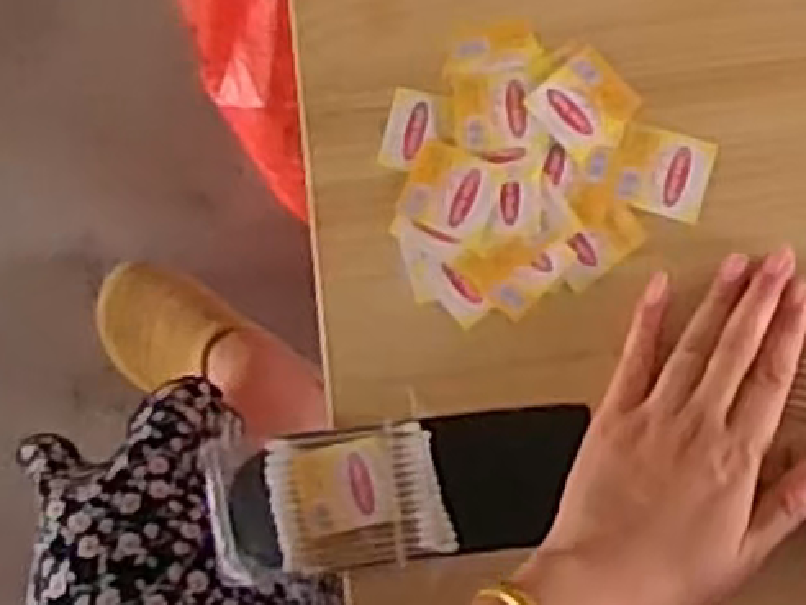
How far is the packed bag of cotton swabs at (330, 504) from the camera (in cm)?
58.3
